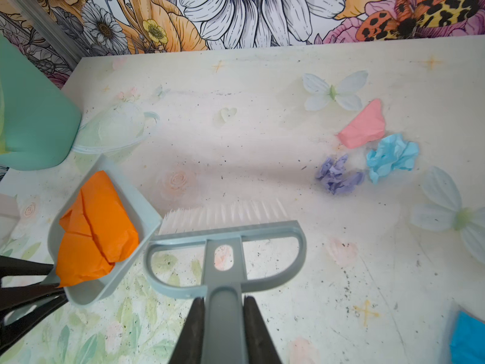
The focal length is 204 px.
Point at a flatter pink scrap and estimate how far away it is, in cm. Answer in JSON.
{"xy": [363, 124], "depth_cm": 31.4}
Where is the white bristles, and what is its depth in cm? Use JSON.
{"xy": [223, 211], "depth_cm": 14.2}
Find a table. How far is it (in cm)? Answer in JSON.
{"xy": [253, 125], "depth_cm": 37.6}
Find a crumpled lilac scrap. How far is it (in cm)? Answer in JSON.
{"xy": [336, 175], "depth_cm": 27.8}
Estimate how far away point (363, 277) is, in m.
0.248
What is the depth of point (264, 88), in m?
0.400
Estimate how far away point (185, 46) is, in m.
0.528
